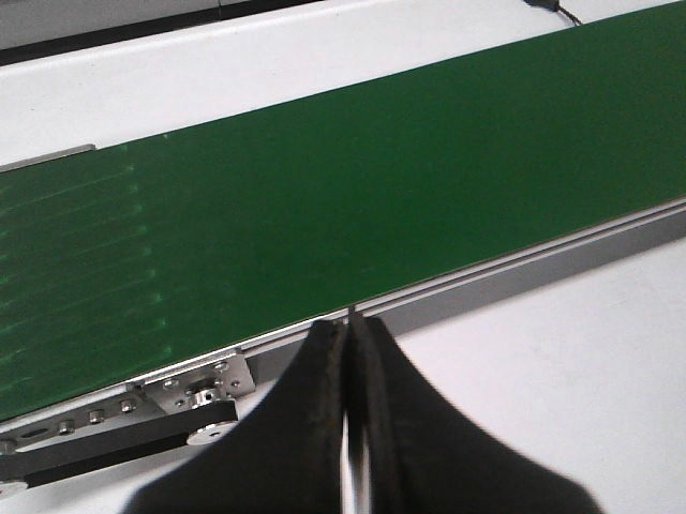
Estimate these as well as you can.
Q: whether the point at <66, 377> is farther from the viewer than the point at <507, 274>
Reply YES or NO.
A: NO
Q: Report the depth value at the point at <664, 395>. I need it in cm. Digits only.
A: 31.7
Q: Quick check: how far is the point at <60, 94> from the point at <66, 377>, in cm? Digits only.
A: 28.6
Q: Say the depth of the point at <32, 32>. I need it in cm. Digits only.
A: 45.6
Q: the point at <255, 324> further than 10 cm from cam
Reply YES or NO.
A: YES
